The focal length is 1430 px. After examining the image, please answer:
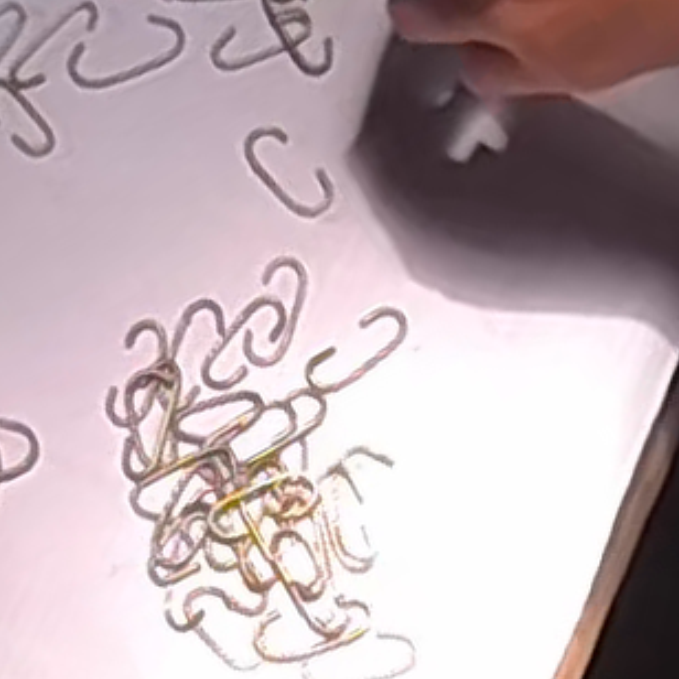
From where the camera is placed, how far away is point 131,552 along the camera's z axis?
38.1 cm

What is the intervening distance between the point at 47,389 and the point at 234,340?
0.05 metres

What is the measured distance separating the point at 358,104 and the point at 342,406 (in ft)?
0.31

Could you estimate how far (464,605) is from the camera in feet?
1.23

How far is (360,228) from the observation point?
16.31 inches

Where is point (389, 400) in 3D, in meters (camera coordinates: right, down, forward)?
(0.014, 0.017, 0.395)

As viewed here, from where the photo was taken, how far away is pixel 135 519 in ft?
1.26

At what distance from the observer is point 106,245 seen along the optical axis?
1.357 feet

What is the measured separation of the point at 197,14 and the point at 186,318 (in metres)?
0.10

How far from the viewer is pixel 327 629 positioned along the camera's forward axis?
14.67 inches

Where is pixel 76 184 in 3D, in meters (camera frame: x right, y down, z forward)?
(-0.077, -0.045, 0.421)

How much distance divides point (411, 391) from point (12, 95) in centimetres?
15.1

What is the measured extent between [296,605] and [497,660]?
2.13 inches

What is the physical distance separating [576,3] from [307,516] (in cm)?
15.5

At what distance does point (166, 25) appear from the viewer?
439 millimetres

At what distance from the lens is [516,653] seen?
0.37m

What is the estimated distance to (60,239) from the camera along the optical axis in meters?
0.41

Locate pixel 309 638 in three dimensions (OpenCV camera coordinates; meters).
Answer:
(-0.008, 0.078, 0.372)
